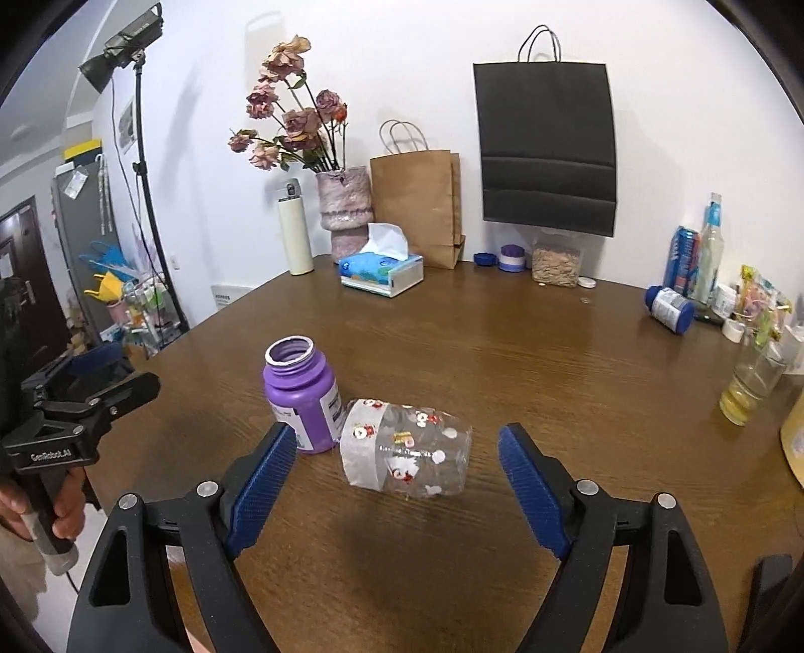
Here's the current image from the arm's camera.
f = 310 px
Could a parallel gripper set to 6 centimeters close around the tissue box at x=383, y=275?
no
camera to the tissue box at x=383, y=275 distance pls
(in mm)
about 535 millimeters
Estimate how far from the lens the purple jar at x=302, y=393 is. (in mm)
about 236 millimeters
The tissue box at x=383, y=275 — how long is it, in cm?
about 16.6 centimeters
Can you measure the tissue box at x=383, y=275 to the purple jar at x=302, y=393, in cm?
about 34.2 centimeters
